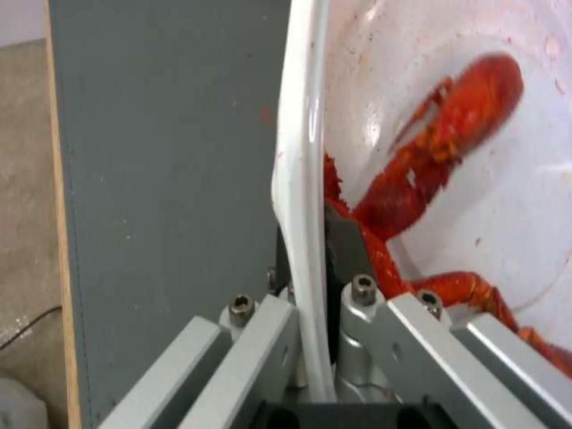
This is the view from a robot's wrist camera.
### From where this photo was taken, how far away is point x=526, y=96?
157 millimeters

### How far away from the viewer does point x=549, y=149 sit?
157 millimeters

### From where this photo was taken, how far away is point x=557, y=131?
156 millimeters

### Is point x=232, y=238 out past 90 millimeters from the camera?
yes

### Kindly provide the distance between point x=232, y=238 and point x=549, y=149.
180 millimeters

